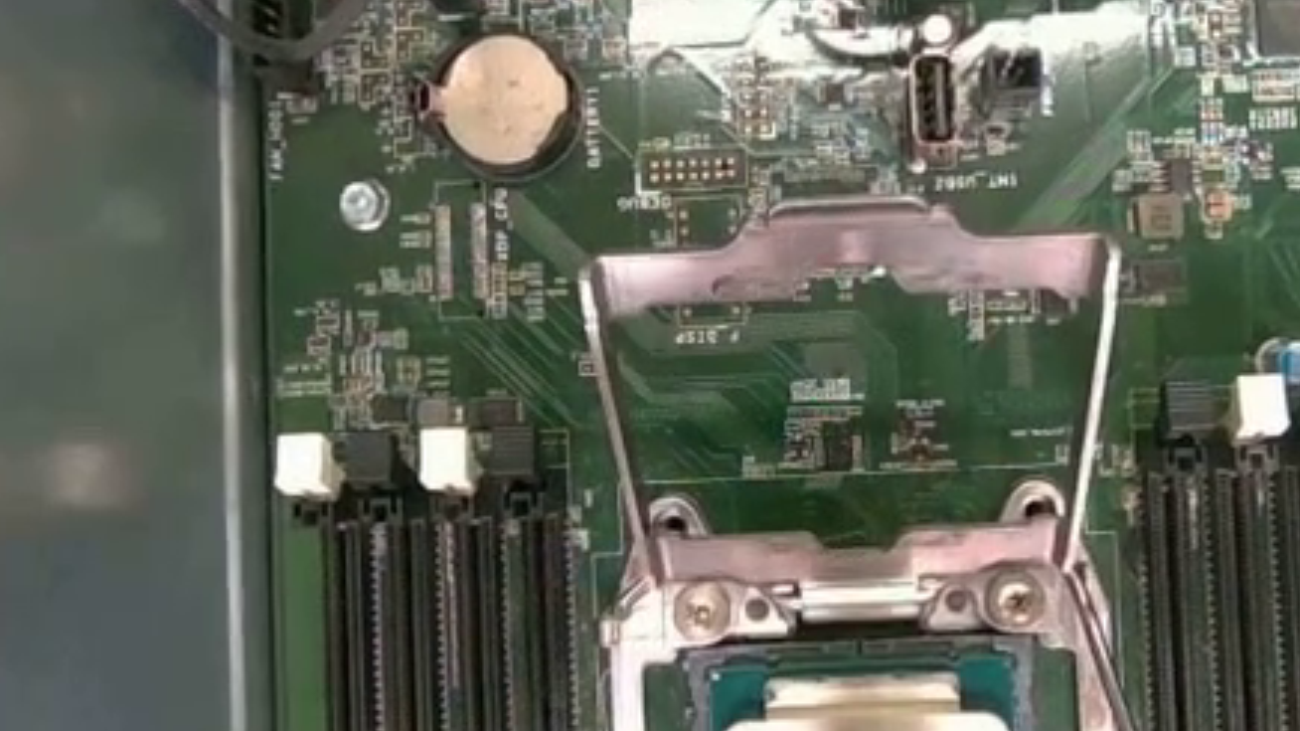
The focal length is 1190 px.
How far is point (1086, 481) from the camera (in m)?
0.178
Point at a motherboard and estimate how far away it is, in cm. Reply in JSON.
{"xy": [1295, 231], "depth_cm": 18.2}
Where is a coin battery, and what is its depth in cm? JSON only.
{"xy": [493, 102], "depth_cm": 18.0}
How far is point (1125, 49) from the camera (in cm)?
18.5
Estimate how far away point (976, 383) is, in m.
0.182
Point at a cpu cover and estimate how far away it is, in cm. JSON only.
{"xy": [851, 261], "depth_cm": 18.0}
